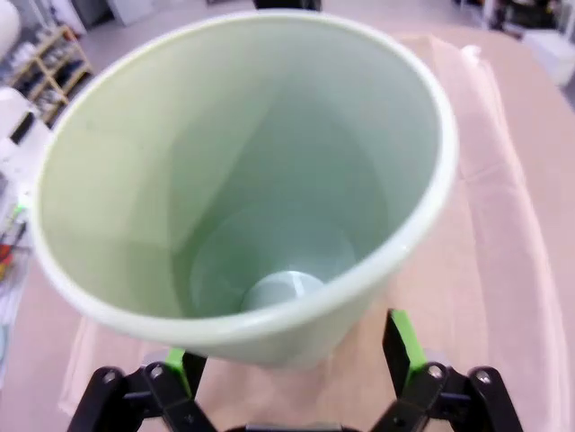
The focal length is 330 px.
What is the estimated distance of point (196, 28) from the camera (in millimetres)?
100

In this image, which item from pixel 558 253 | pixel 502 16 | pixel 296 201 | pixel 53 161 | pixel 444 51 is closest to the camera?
pixel 53 161

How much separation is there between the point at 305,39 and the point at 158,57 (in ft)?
0.173

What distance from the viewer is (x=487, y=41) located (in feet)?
1.063

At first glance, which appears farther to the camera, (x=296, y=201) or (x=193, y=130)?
(x=296, y=201)

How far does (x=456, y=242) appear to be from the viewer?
0.627ft

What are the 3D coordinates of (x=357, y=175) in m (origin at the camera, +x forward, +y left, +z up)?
(0.127, -0.026, 0.019)

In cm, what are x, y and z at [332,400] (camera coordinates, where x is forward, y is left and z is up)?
(16.4, -2.3, -9.9)

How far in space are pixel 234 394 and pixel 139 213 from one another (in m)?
0.124

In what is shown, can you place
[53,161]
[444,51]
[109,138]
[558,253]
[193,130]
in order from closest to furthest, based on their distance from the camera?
[53,161] < [109,138] < [193,130] < [558,253] < [444,51]

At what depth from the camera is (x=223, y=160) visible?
13.8 cm

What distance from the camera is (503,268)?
6.92 inches

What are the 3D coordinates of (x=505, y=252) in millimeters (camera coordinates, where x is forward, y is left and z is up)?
(181, -139, -19)

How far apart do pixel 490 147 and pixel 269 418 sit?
9.89 inches

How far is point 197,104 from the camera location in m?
0.118

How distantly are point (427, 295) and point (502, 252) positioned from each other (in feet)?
0.202

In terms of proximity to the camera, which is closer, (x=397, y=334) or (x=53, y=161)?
(x=53, y=161)

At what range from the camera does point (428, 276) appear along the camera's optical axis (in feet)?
0.606

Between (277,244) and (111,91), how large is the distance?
0.114m

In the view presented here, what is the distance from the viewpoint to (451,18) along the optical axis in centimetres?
204.1

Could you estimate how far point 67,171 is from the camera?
0.273 ft

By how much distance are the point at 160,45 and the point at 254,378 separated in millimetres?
177

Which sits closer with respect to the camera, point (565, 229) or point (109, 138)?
point (109, 138)
